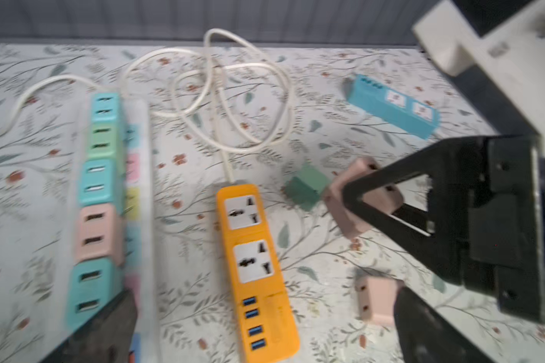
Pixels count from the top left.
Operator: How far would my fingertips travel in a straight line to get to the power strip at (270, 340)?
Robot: It's 6.2 in.
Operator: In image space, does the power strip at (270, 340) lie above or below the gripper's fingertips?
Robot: In the photo, the power strip at (270, 340) is below the gripper's fingertips.
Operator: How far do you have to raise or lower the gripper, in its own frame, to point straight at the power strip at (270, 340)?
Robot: It's 5.6 in down.
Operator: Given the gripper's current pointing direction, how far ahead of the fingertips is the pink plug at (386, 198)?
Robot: I'd say 3.1 in.
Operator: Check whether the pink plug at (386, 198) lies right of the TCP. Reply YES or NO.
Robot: YES
